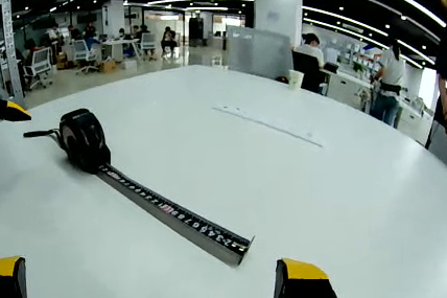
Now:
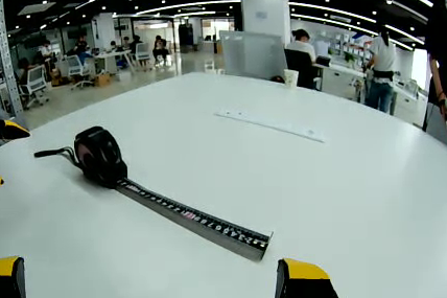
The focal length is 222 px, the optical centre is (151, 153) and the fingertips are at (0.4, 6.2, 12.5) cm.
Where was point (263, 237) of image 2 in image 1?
[244, 241]
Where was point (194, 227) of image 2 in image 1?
[171, 222]
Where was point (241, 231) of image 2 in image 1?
[220, 231]
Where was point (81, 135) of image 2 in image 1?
[67, 116]
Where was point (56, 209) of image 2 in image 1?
[36, 191]
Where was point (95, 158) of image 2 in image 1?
[77, 141]
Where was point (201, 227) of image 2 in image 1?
[178, 222]
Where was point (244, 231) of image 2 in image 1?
[224, 232]
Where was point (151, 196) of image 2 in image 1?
[131, 184]
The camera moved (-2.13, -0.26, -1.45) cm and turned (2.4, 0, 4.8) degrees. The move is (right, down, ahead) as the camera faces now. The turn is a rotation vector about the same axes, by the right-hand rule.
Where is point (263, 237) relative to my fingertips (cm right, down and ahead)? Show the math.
Same point in image 1: (244, 241)
Lens distortion: too large to triangulate
Depth ≈ 20.3 cm
Right of the camera ≈ 12.0 cm
Down from the camera ≈ 9.1 cm
Offset = (right, down, depth) - fingertips = (12.0, 9.1, 20.3) - (0.4, 6.2, 12.5) = (11.6, 2.9, 7.8) cm
Between the fingers? no
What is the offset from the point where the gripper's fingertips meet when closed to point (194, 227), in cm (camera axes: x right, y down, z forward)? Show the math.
Same point in image 1: (171, 222)
Lens distortion: too large to triangulate
Depth ≈ 24.4 cm
Right of the camera ≈ 5.0 cm
Down from the camera ≈ 8.6 cm
Offset = (right, down, depth) - fingertips = (5.0, 8.6, 24.4) - (0.4, 6.2, 12.5) = (4.6, 2.4, 11.9) cm
Between the fingers? no
